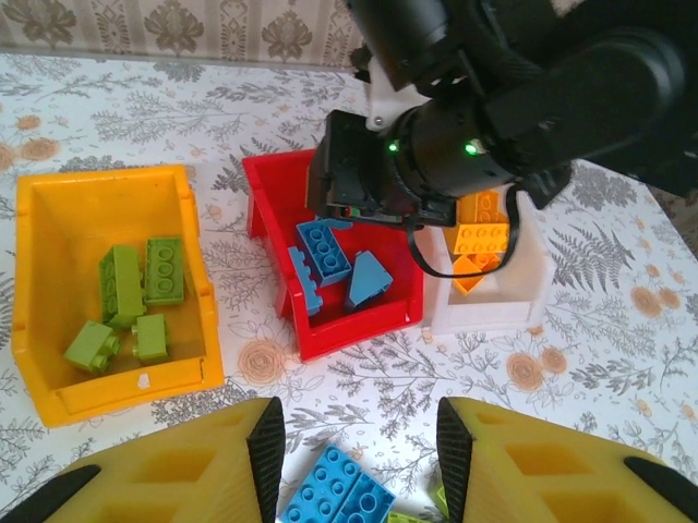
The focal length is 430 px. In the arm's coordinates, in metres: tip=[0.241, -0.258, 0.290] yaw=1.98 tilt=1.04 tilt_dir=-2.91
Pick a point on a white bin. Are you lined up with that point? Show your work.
White bin: pixel (491, 311)
Where the gripper would land if lowered vertically: (259, 495)
Offset right in the image ≈ 0.197 m
Offset up in the image ≈ 0.154 m
Image right, in the arm's axes = (cos(yaw), sin(yaw)) = (cos(1.98), sin(1.98)) = (-0.398, 0.917)
Image up, in the arm's axes = (-sin(yaw), cos(yaw)) = (-0.917, -0.398)
Move = offset right * image right + offset up * image up = 0.197 * (-0.398, 0.917) + 0.154 * (-0.917, -0.398) = (-0.220, 0.119) m
New position = tip + move = (0.241, -0.258) + (-0.220, 0.119) = (0.021, -0.139) m
Length of the move = sqrt((-0.220)^2 + 0.119^2) = 0.250 m
Lined up (within 0.02 m)? 0.250 >= 0.02, so no
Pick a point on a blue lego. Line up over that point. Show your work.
Blue lego: pixel (338, 495)
Where the gripper would land if lowered vertically: (259, 495)
Offset right in the image ≈ 0.057 m
Offset up in the image ≈ 0.000 m
Image right, in the arm's axes = (cos(yaw), sin(yaw)) = (cos(1.98), sin(1.98)) = (-0.398, 0.917)
Image up, in the arm's axes = (-sin(yaw), cos(yaw)) = (-0.917, -0.398)
Move = offset right * image right + offset up * image up = 0.057 * (-0.398, 0.917) + 0.000 * (-0.917, -0.398) = (-0.023, 0.052) m
New position = tip + move = (0.241, -0.258) + (-0.023, 0.052) = (0.218, -0.206) m
Length of the move = sqrt((-0.023)^2 + 0.052^2) = 0.057 m
Lined up already (within 0.02 m)? 0.057 >= 0.02, so no
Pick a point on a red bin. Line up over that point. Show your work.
Red bin: pixel (360, 332)
Where the gripper would land if lowered vertically: (259, 495)
Offset right in the image ≈ 0.070 m
Offset up in the image ≈ 0.123 m
Image right, in the arm's axes = (cos(yaw), sin(yaw)) = (cos(1.98), sin(1.98)) = (-0.398, 0.917)
Image up, in the arm's axes = (-sin(yaw), cos(yaw)) = (-0.917, -0.398)
Move = offset right * image right + offset up * image up = 0.070 * (-0.398, 0.917) + 0.123 * (-0.917, -0.398) = (-0.141, 0.015) m
New position = tip + move = (0.241, -0.258) + (-0.141, 0.015) = (0.100, -0.243) m
Length of the move = sqrt((-0.141)^2 + 0.015^2) = 0.142 m
Lined up already (within 0.02 m)? 0.142 >= 0.02, so no
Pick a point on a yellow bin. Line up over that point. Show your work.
Yellow bin: pixel (33, 305)
Where the gripper would land if lowered vertically: (259, 495)
Offset right in the image ≈ -0.165 m
Offset up in the image ≈ 0.105 m
Image right, in the arm's axes = (cos(yaw), sin(yaw)) = (cos(1.98), sin(1.98)) = (-0.398, 0.917)
Image up, in the arm's axes = (-sin(yaw), cos(yaw)) = (-0.917, -0.398)
Move = offset right * image right + offset up * image up = -0.165 * (-0.398, 0.917) + 0.105 * (-0.917, -0.398) = (-0.031, -0.193) m
New position = tip + move = (0.241, -0.258) + (-0.031, -0.193) = (0.210, -0.451) m
Length of the move = sqrt((-0.031)^2 + (-0.193)^2) = 0.195 m
Lined up already (within 0.02 m)? 0.195 >= 0.02, so no
